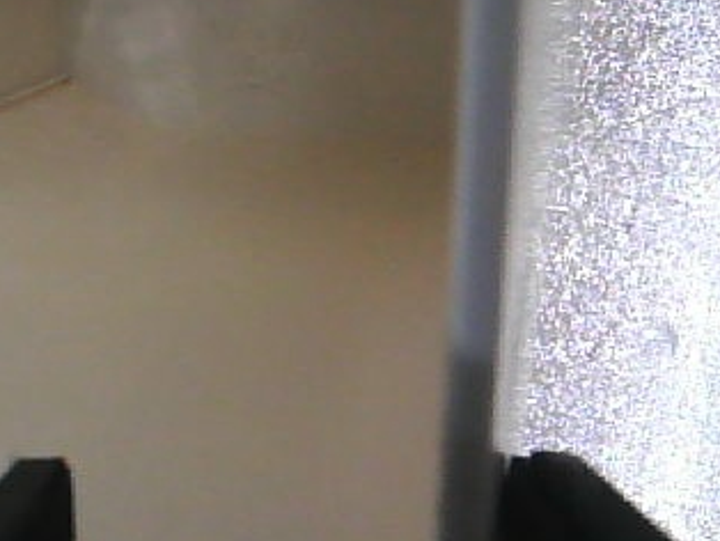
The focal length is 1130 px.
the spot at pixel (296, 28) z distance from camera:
55 cm.
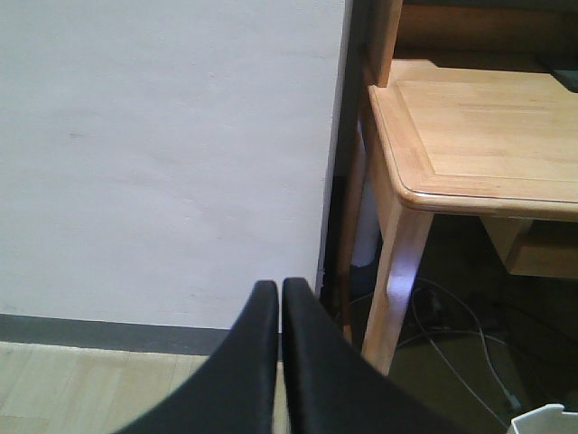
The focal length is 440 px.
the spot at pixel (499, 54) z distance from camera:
87 cm.
